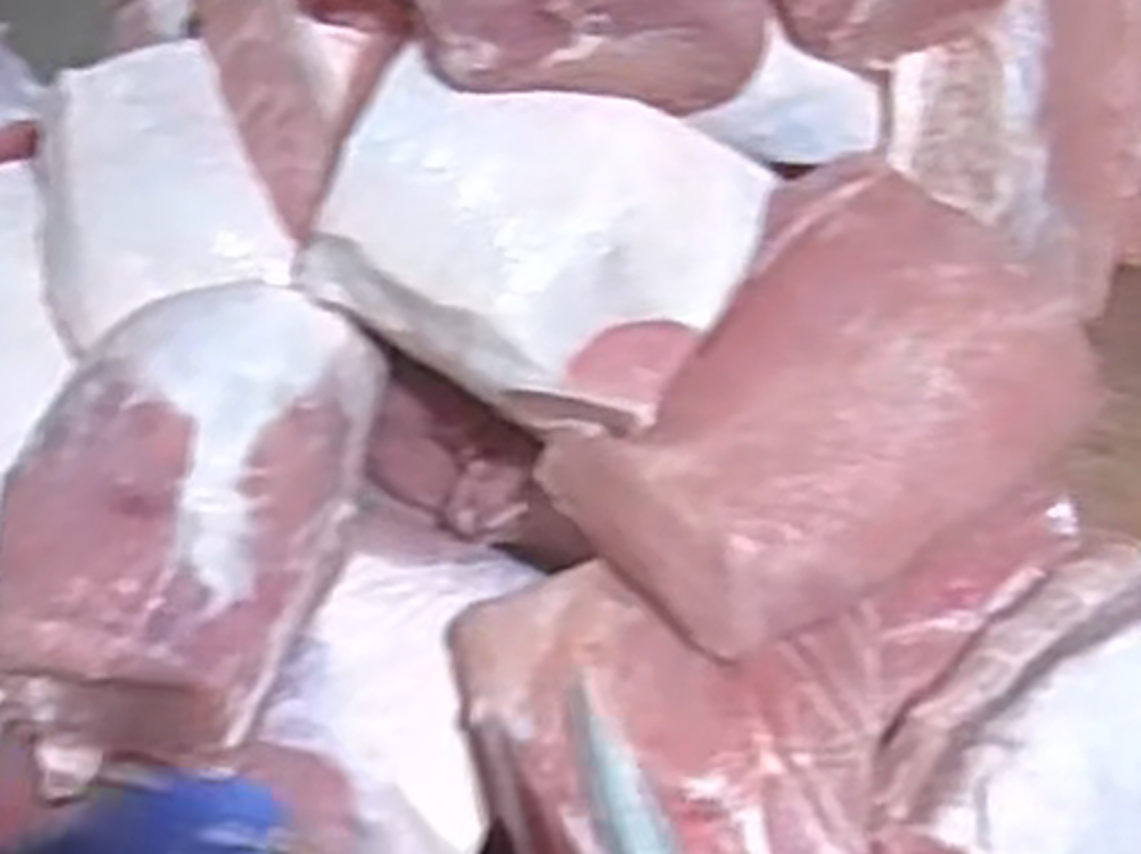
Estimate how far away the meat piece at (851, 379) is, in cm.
60.9
